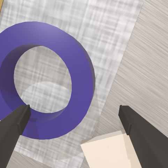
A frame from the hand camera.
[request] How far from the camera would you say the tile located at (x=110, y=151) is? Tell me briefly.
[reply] 15.1cm.
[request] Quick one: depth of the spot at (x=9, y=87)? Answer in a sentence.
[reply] I'd estimate 15.5cm.
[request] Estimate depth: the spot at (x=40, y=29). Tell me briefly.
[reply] About 12.3cm.
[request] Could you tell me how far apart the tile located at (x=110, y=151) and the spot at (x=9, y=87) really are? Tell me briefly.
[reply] Just about 12.9cm.
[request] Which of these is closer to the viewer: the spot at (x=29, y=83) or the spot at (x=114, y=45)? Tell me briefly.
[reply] The spot at (x=114, y=45), it seems.
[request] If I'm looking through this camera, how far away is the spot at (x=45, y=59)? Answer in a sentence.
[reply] It's about 15.3cm away.
